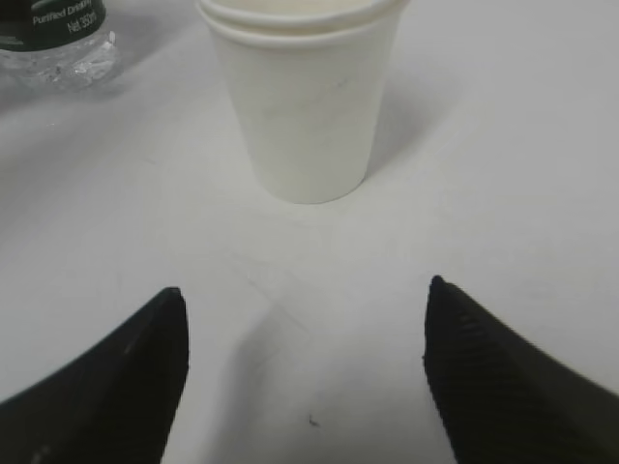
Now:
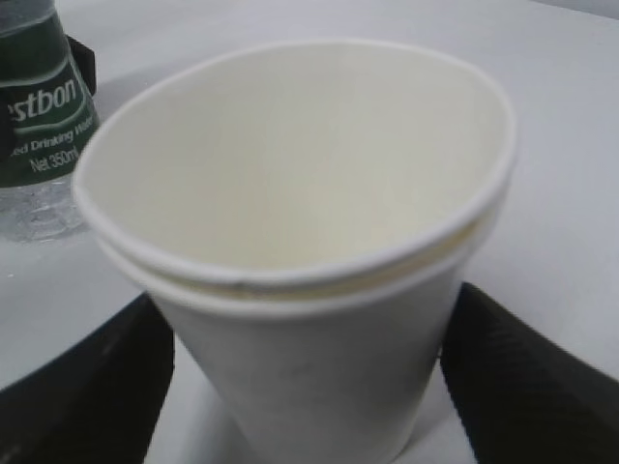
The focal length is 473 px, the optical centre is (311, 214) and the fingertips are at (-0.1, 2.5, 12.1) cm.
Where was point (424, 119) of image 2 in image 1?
out of view
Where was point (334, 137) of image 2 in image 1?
out of view
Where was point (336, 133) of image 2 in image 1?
out of view
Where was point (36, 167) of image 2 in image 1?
[71, 29]
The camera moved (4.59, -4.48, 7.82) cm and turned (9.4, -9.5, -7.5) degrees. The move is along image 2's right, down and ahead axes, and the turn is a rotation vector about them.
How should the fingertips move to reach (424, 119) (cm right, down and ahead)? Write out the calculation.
In image 1: out of view, so can't triangulate
Depth by eye ≈ 10.7 cm
Right of the camera = (x - centre x) * depth / focal length = (424 - 311) * 10.7 / 473 = 2.6 cm
Down from the camera = (y - centre y) * depth / focal length = (119 - 214) * 10.7 / 473 = -2.1 cm
Offset = (right, down, depth) - fingertips = (2.6, -2.1, 10.7) - (-0.1, 2.5, 12.1) = (2.7, -4.6, -1.4) cm
Would closing now pinch that exact spot? no
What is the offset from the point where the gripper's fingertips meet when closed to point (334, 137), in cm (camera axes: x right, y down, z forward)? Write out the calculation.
In image 1: out of view, so can't triangulate
Depth by eye ≈ 12.0 cm
Right of the camera = (x - centre x) * depth / focal length = (334 - 311) * 12.0 / 473 = 0.6 cm
Down from the camera = (y - centre y) * depth / focal length = (137 - 214) * 12.0 / 473 = -2.0 cm
Offset = (right, down, depth) - fingertips = (0.6, -2.0, 12.0) - (-0.1, 2.5, 12.1) = (0.7, -4.5, -0.1) cm
Would closing now pinch that exact spot? no
